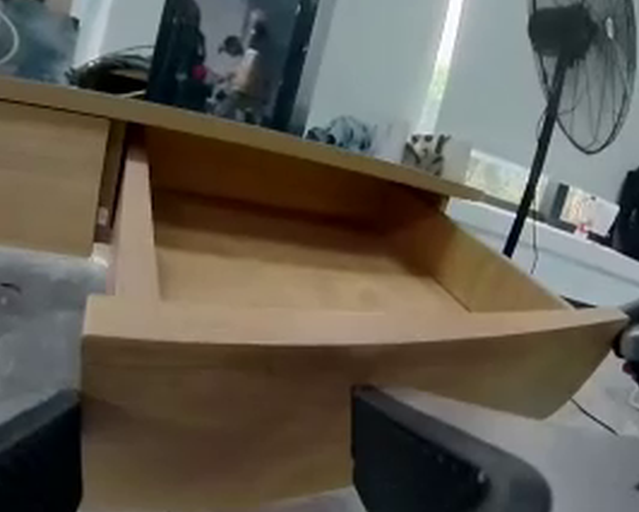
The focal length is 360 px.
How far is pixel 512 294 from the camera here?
1.114ft

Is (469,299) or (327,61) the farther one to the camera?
(327,61)

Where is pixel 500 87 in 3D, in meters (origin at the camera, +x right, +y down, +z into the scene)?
(0.963, -0.822, 1.735)

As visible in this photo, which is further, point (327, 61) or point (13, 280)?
point (327, 61)

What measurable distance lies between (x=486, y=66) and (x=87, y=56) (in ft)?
6.775

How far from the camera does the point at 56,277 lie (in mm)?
713

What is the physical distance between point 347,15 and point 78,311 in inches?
69.02

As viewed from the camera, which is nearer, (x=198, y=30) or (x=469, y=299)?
(x=469, y=299)

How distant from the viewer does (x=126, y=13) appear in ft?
4.794

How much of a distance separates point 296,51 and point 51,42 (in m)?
1.276

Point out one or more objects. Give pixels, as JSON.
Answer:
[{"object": "standing fan", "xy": [560, 39]}]

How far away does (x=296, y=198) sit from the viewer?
1.419ft

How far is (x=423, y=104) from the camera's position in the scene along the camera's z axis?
1.754 m

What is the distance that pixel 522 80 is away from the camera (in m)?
1.724

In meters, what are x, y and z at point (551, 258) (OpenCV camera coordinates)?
(1.156, 0.031, 1.760)

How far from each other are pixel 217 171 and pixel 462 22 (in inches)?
73.14

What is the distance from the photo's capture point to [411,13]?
1610 mm

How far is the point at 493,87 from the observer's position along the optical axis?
1.735 m
